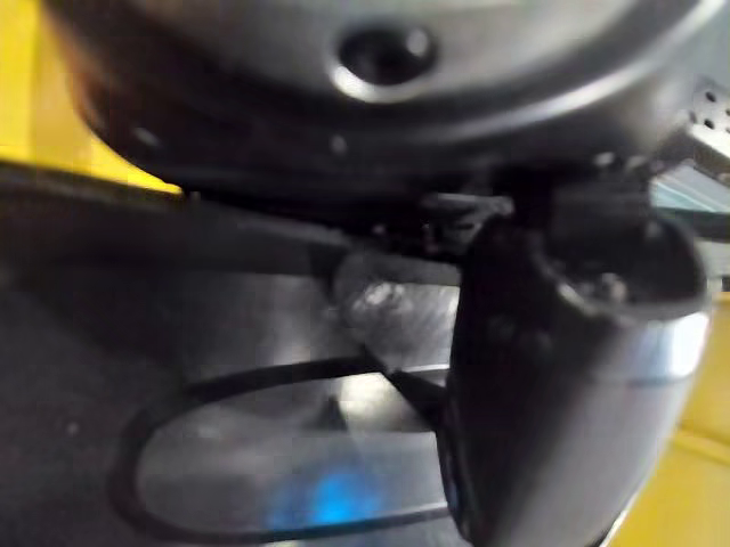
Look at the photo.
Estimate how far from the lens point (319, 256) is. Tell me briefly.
That's 2.4 inches.
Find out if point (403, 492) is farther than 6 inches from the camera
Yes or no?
No.
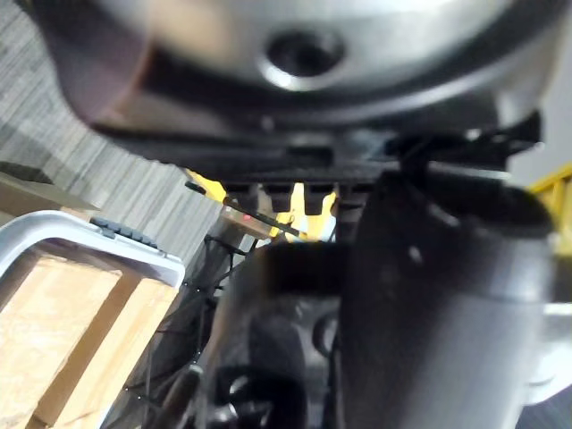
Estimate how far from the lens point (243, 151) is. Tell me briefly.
That's 2.2 inches.
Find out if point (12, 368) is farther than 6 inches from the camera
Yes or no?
Yes.
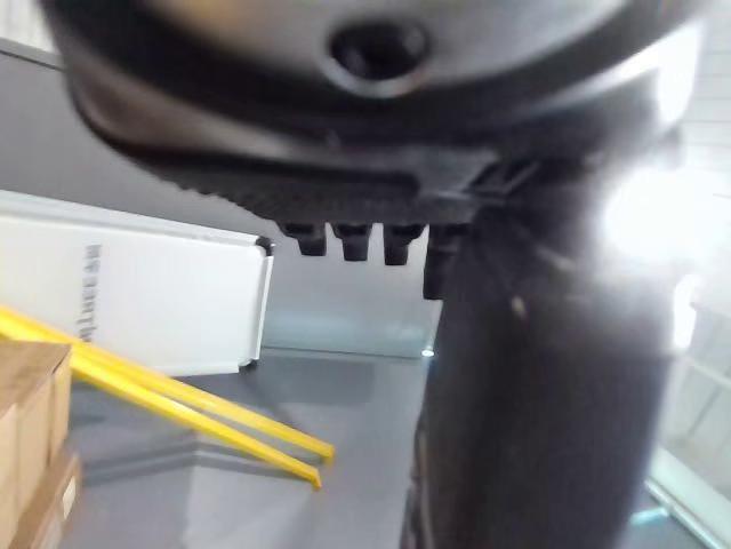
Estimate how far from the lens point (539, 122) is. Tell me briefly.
That's 1.8 inches.
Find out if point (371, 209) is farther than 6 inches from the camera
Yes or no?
No.
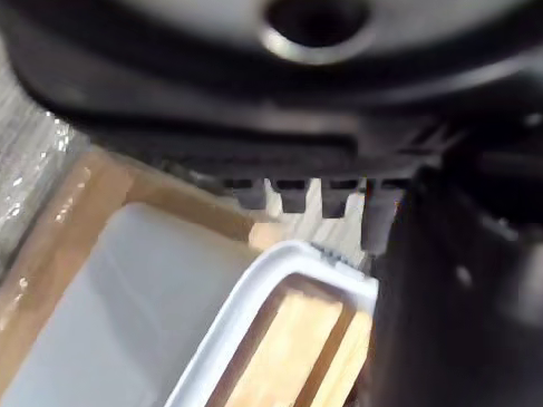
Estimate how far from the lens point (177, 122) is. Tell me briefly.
That's 2.2 inches.
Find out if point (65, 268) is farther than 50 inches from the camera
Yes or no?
No.
